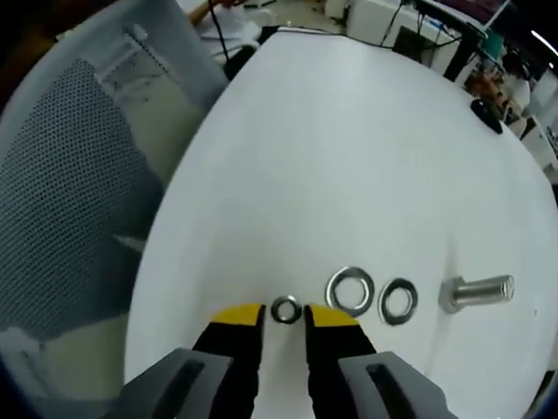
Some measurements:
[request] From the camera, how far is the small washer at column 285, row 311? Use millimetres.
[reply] Around 118 millimetres.
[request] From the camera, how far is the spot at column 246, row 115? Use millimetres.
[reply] Around 182 millimetres.
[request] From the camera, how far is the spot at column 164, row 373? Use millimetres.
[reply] Around 42 millimetres.
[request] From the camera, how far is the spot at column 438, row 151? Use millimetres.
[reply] Around 172 millimetres.
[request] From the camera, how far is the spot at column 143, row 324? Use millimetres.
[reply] Around 111 millimetres.
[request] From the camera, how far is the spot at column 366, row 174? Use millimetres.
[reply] Around 156 millimetres.
